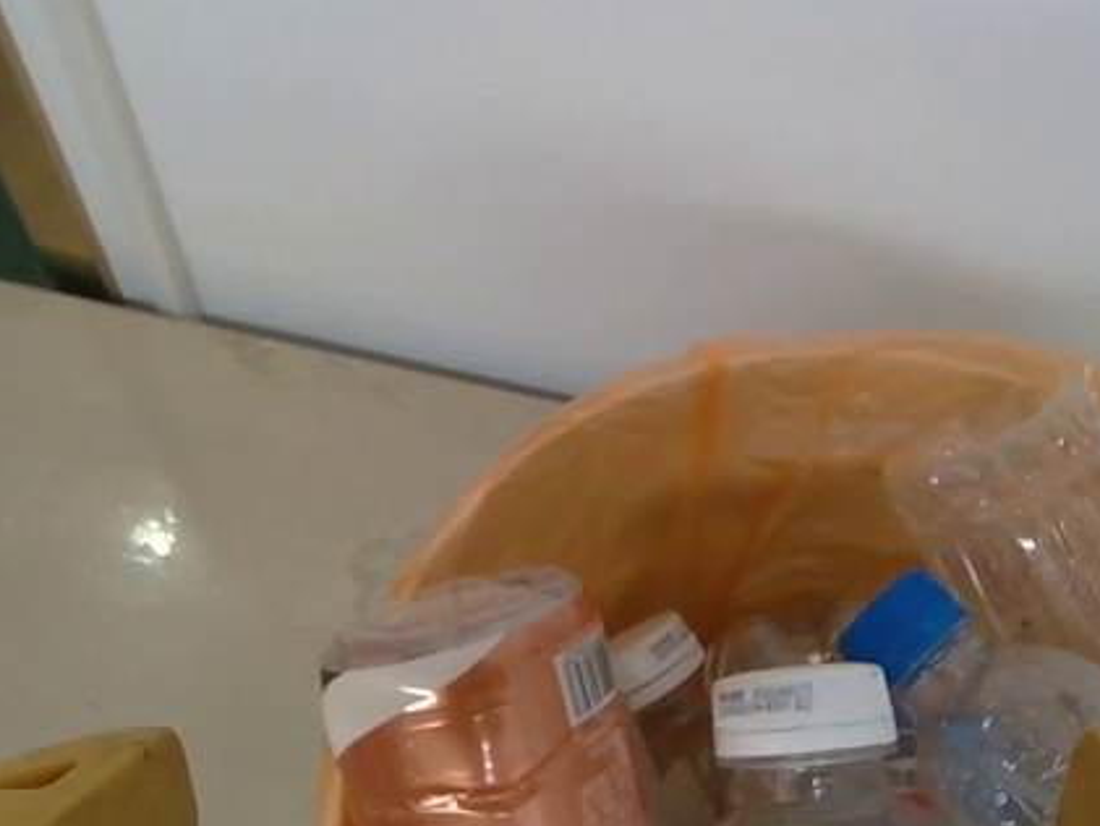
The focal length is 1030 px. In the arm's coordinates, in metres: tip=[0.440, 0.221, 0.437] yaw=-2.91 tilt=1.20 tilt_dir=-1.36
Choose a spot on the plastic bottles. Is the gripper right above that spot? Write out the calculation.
Plastic bottles: pixel (500, 819)
Where the gripper would land: below the picture
Gap right in the picture ≈ -0.019 m
Gap up in the picture ≈ 0.030 m
Picture right, in the arm's axes = (cos(yaw), sin(yaw)) = (cos(-2.91), sin(-2.91)) = (-0.973, -0.230)
Picture up, in the arm's axes = (-sin(yaw), cos(yaw)) = (0.230, -0.973)
Move = gap right × picture right + gap up × picture up = -0.019 × (-0.973, -0.230) + 0.030 × (0.230, -0.973) = (0.025, -0.025) m
Target = tip + move = (0.440, 0.221) + (0.025, -0.025) = (0.465, 0.196) m
Length of the move = √(0.025² + (-0.025)²) = 0.035 m
Lined up (within 0.02 m)? 0.035 ≥ 0.02, so no
